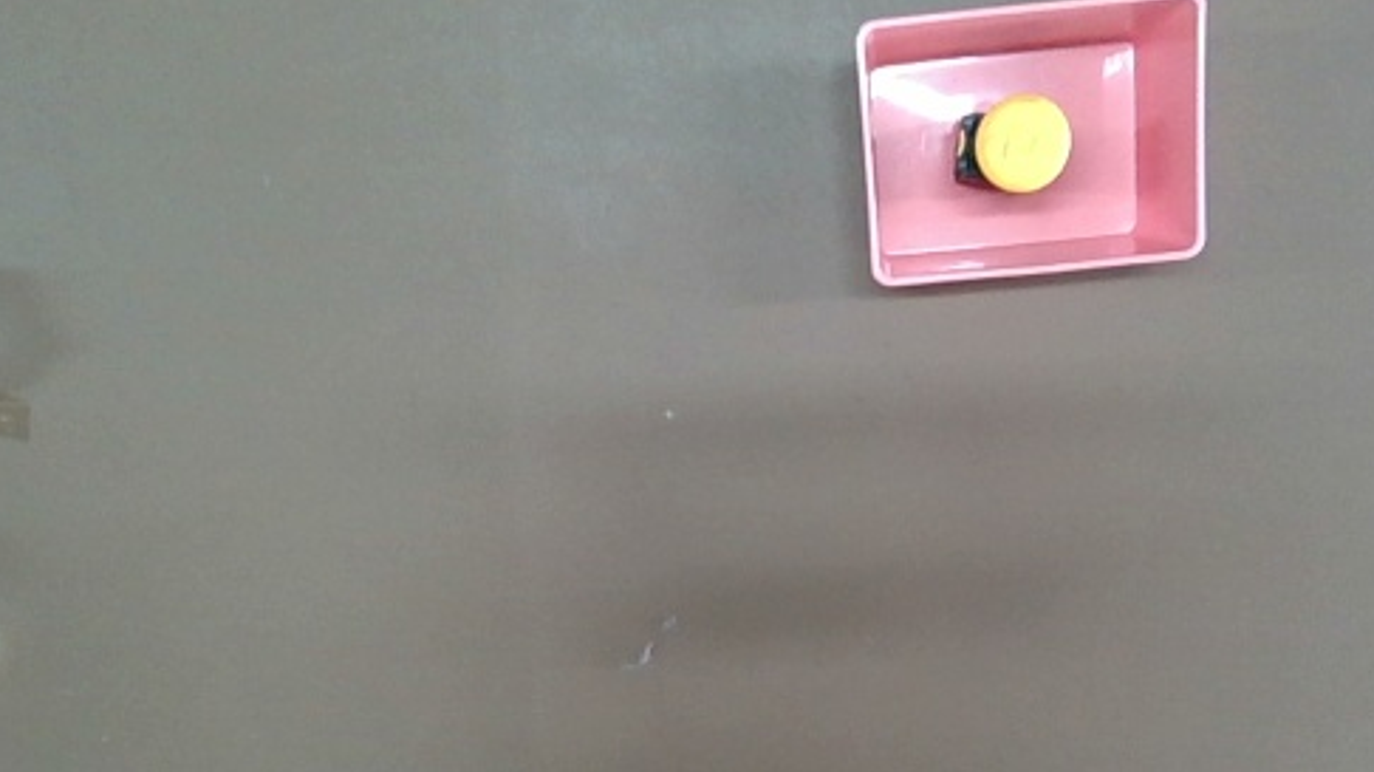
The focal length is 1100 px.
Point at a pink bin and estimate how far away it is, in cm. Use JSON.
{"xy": [1171, 120], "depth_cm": 48.6}
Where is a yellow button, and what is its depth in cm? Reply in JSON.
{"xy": [1027, 142], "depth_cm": 44.9}
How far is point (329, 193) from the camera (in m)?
0.539
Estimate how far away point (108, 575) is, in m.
0.594
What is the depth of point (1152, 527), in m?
0.577
